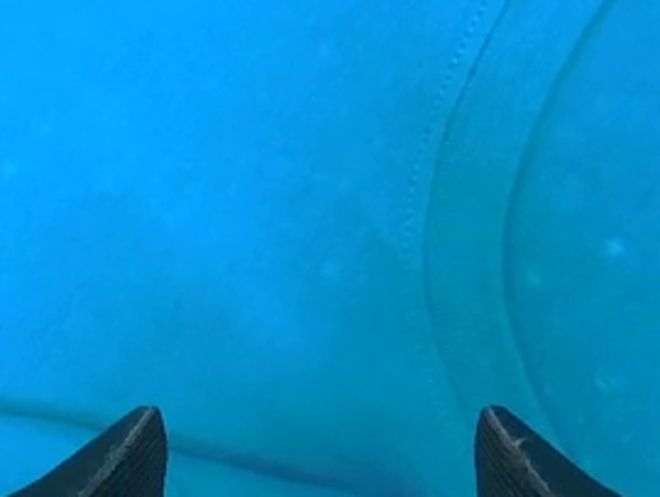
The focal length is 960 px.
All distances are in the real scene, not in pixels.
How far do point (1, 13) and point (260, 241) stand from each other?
0.076 metres

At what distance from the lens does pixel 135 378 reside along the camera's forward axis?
21.1cm

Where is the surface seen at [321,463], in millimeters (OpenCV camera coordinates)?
(-2, 46, 203)

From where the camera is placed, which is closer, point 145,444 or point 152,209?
point 145,444

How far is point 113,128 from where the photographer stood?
208 millimetres

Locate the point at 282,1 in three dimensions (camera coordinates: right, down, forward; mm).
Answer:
(-10, -50, 198)

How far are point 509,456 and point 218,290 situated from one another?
0.099m

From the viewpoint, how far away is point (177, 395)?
0.688ft

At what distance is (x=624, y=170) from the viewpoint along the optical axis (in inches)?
7.33

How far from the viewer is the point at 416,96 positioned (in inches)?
7.62

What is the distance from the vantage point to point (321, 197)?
0.199 meters

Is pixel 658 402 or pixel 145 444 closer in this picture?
pixel 145 444

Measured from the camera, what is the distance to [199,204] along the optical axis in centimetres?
20.5

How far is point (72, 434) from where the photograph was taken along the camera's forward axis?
21.2 centimetres

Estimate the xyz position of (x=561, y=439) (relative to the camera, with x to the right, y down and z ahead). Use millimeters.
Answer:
(47, 39, 193)

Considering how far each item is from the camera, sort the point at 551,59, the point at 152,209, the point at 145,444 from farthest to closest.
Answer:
the point at 152,209 > the point at 551,59 > the point at 145,444

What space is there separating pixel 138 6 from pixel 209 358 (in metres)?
0.076

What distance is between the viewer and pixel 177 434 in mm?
210

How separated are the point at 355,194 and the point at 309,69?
27mm

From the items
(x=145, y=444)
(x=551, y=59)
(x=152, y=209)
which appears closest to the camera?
(x=145, y=444)

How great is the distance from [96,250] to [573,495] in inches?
5.32

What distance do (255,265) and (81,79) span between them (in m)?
0.055

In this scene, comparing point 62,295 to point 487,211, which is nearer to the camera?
point 487,211
